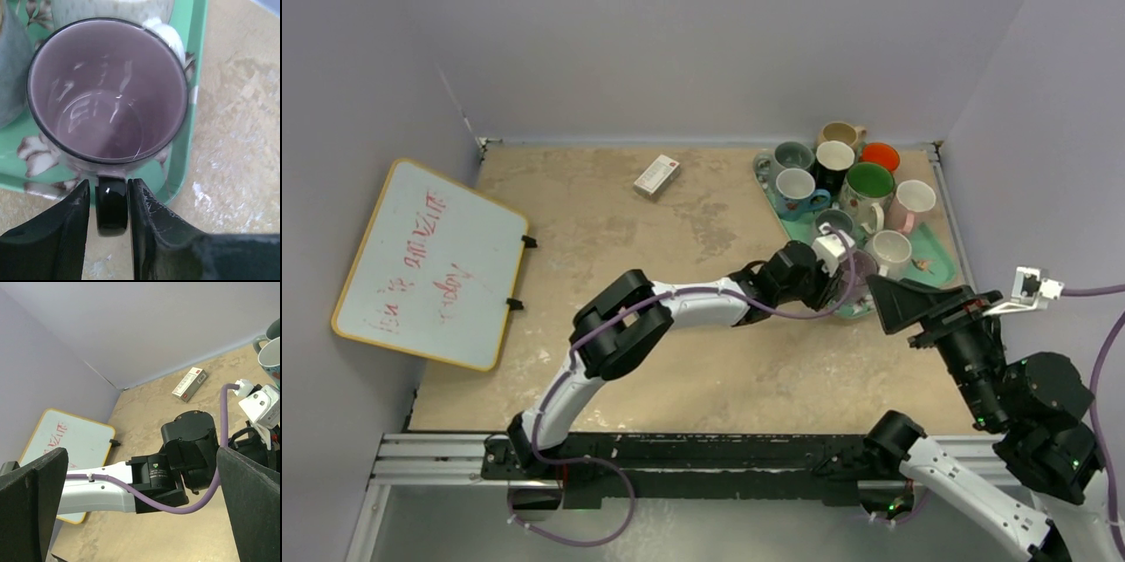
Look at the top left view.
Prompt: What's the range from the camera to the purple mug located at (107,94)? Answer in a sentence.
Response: The purple mug located at (107,94) is at a depth of 164 millimetres.

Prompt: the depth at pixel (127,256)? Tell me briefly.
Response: The camera's distance to pixel (127,256) comes out to 194 millimetres.

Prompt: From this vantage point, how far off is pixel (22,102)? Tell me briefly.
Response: The z-distance from the camera to pixel (22,102) is 173 millimetres.

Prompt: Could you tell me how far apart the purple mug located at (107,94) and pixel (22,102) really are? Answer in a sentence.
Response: Measured point to point, the purple mug located at (107,94) and pixel (22,102) are 62 millimetres apart.

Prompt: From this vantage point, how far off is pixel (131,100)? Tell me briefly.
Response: Pixel (131,100) appears at a camera distance of 164 millimetres.

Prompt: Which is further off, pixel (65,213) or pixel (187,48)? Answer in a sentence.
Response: From the camera's viewpoint, the farther of pixel (65,213) and pixel (187,48) is pixel (187,48).

